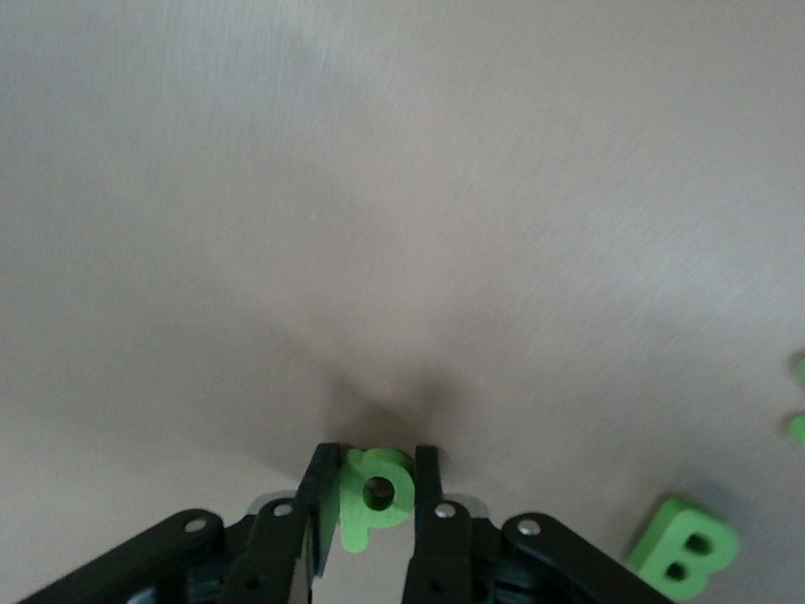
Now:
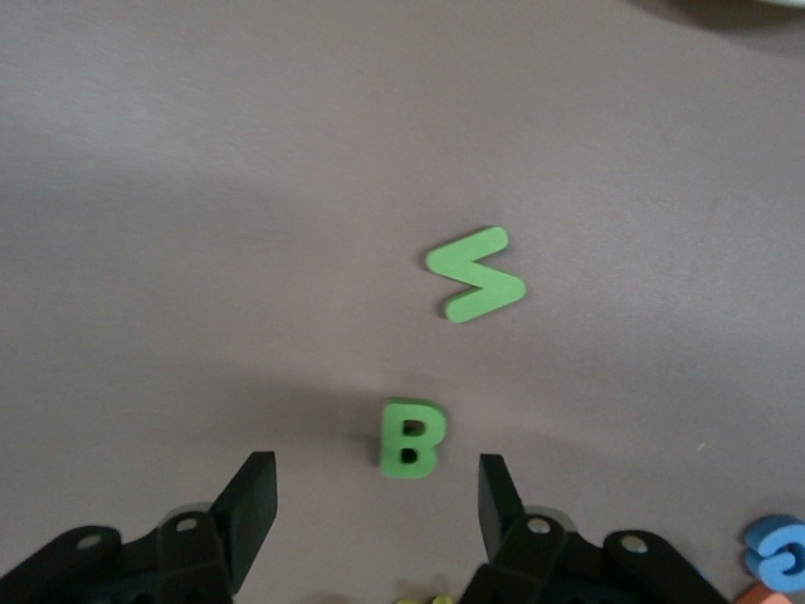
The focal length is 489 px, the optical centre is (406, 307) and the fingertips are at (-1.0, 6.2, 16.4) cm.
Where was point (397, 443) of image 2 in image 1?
[671, 553]
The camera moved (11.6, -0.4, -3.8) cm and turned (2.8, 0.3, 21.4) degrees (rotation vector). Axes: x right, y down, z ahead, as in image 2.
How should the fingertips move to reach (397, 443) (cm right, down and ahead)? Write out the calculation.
Same point in image 1: (671, 553)
Lens distortion: small
With the camera's turn undone = (671, 553) rotated by (-2.8, -0.3, -21.4) degrees = (750, 466)
Shift in x = 750 - 397 = 353 px
Pixels from centre = 750 - 406 = 344 px
Depth = (focal length × move right - pixels from centre × move ahead) / shift = (489 × 11.6 - 344 × (-3.8)) / 353 = (5672.4 - (-1307.2)) / 353 = 6979.6 / 353 = 19.8 cm
Right of the camera = (x - centre x) × depth / focal length = (397 - 406) × 19.8 / 489 = -0.4 cm
Down from the camera = (y - centre y) × depth / focal length = (443 - 307) × 19.8 / 489 = 5.5 cm
Offset = (right, down, depth) - fingertips = (-0.4, 5.5, 19.8) - (-1.0, 6.2, 16.4) = (0.6, -0.7, 3.4) cm
Is that point where the fingertips would close? no
